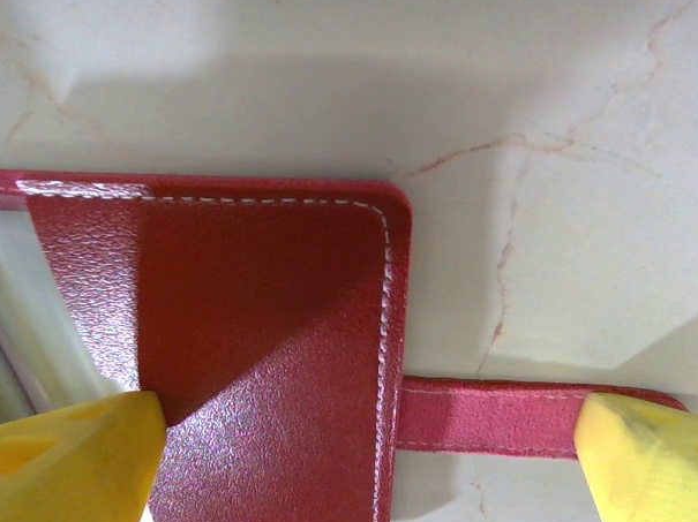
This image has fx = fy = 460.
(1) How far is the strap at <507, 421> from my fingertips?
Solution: 1.1in
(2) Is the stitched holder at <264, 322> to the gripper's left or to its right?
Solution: left
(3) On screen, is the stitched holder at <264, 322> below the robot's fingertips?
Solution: no
